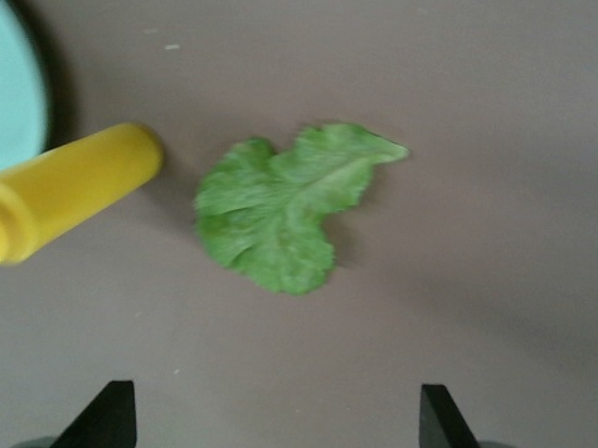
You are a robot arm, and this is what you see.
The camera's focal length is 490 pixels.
Were the yellow squeeze bottle at x=6, y=214 exchanged with an item placed at the very middle of the picture, in which direction, left or right, would the yellow squeeze bottle at x=6, y=214 be carried?
right
If you edit the photo so the yellow squeeze bottle at x=6, y=214 and the leaf trade places, would the leaf then be on the right or left of the yellow squeeze bottle at x=6, y=214?
left
